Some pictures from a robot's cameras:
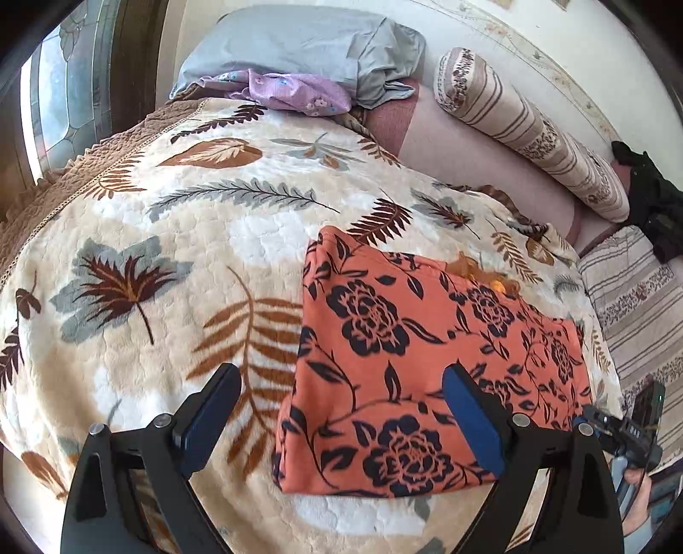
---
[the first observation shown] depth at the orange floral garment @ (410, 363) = 21.0 cm
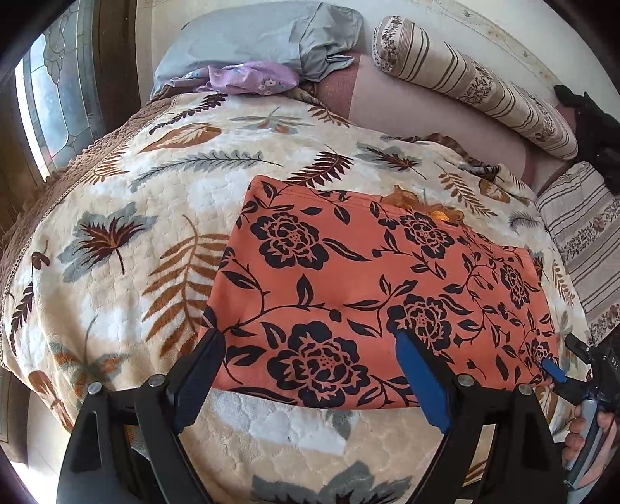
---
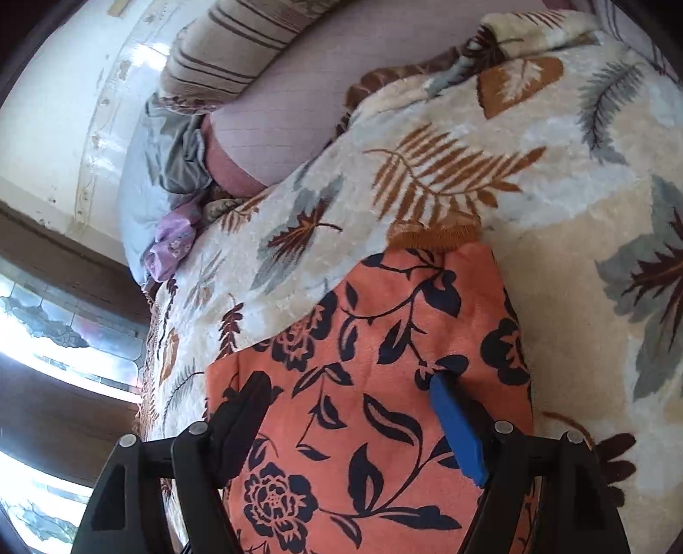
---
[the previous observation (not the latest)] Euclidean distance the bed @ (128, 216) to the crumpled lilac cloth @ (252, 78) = 43.1 cm
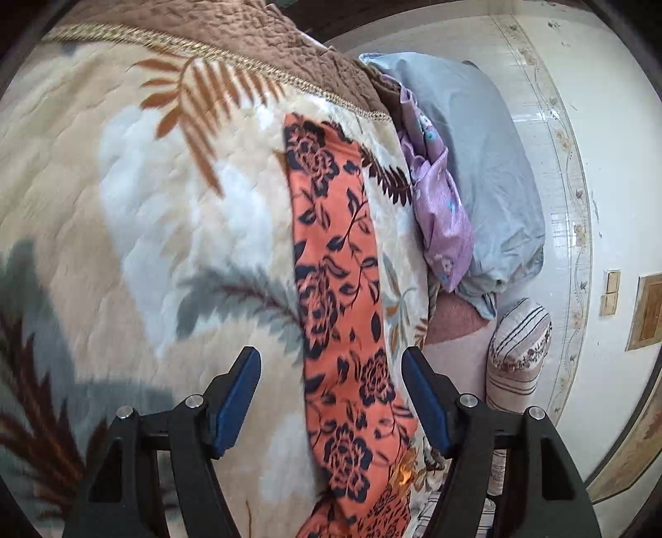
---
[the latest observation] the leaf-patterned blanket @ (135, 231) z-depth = 8.6 cm
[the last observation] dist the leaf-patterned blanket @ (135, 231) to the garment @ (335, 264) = 16.7 cm
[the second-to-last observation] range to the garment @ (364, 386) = 13.0 cm
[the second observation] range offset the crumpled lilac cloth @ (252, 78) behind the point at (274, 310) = 23.5 cm
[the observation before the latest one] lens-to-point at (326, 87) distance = 31.4 cm
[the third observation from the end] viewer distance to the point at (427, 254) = 25.4 cm
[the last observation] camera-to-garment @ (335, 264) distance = 22.6 cm
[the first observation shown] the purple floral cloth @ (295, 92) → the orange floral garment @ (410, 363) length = 51.7 cm
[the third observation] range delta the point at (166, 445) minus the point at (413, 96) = -20.9 cm
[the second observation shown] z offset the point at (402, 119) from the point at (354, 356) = 33.7 cm
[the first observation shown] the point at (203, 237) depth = 24.3 cm
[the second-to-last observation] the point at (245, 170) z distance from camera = 43.4 cm
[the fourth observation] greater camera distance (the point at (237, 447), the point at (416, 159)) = the point at (416, 159)
